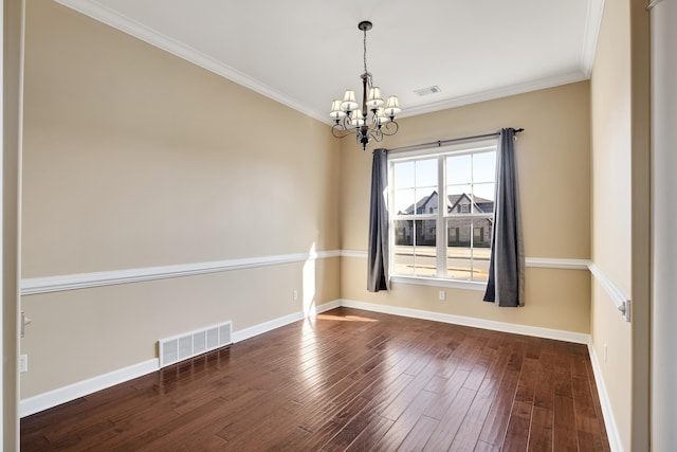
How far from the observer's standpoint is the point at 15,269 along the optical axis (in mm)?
1089

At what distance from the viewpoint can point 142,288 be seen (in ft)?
9.53

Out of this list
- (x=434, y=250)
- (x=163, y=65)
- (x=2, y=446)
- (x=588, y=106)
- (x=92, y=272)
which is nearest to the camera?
(x=2, y=446)

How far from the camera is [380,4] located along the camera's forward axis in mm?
2562

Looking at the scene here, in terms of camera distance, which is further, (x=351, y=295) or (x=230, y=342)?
(x=351, y=295)

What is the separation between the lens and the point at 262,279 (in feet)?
13.4

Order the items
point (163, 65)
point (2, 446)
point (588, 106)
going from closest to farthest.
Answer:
point (2, 446) → point (163, 65) → point (588, 106)

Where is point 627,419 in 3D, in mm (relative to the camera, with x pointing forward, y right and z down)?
(1668, 1454, 973)

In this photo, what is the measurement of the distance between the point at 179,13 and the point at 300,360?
10.6ft

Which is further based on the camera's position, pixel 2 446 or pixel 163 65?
pixel 163 65

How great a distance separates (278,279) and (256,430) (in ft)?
7.43

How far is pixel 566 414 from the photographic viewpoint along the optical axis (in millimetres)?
2330

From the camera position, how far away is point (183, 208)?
3.22m

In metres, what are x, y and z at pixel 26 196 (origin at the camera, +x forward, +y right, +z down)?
(2.29, -2.14, -0.20)

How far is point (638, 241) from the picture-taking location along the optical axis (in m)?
1.54

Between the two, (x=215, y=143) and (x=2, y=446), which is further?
(x=215, y=143)

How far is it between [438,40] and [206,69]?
7.58 ft

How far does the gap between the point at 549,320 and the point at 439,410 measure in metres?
2.26

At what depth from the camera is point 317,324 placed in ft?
14.6

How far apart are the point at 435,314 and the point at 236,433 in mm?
3177

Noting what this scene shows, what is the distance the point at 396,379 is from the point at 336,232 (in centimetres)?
288

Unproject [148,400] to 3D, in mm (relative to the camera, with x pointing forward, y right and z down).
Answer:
(2498, -1429, 1314)

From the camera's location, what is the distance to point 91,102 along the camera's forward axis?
2602 mm
